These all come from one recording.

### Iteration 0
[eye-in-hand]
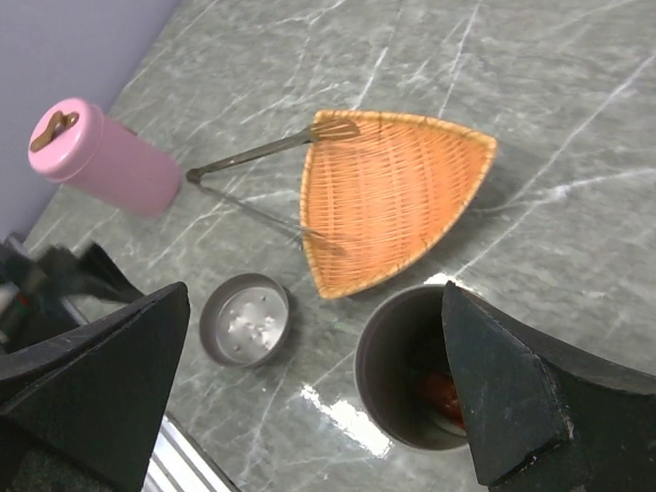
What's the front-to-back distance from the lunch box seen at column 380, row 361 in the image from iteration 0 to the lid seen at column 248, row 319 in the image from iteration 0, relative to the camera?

19.2 cm

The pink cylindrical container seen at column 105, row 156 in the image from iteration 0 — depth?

55.1 cm


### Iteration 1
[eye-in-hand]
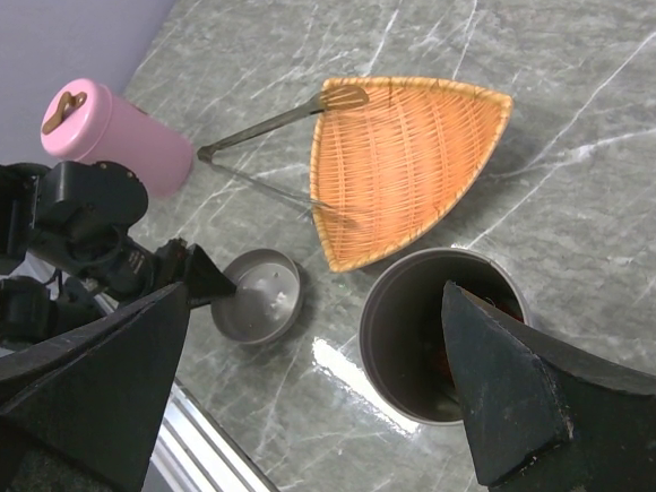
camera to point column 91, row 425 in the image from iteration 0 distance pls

9.1 cm

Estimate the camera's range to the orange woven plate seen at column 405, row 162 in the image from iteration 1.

47.5 cm

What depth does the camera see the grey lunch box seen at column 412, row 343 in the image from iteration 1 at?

36.9 cm

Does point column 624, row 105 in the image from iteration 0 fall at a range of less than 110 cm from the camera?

yes

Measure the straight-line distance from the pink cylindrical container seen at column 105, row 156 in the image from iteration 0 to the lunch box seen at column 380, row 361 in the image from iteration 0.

43.0 cm

